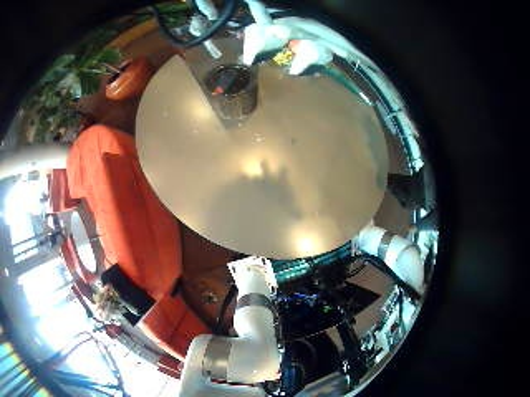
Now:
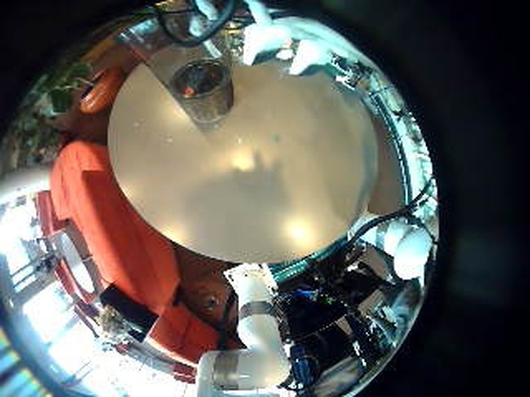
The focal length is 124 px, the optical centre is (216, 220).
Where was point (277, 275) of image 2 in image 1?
[278, 275]
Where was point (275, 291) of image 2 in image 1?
[275, 290]
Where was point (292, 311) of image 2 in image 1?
[287, 314]
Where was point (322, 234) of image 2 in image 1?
[327, 238]
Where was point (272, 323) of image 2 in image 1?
[268, 317]
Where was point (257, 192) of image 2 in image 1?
[271, 189]
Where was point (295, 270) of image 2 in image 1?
[296, 272]
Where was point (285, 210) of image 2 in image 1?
[295, 210]
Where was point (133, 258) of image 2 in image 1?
[141, 243]
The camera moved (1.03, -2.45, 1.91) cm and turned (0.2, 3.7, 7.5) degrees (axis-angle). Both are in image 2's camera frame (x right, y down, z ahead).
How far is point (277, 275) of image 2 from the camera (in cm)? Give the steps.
Same point in image 1: (278, 275)
Lens distortion: too large to triangulate
Depth ≈ 37.7 cm
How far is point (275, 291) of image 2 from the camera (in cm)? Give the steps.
Same point in image 1: (275, 290)
Lens distortion: too large to triangulate
Depth ≈ 38.1 cm
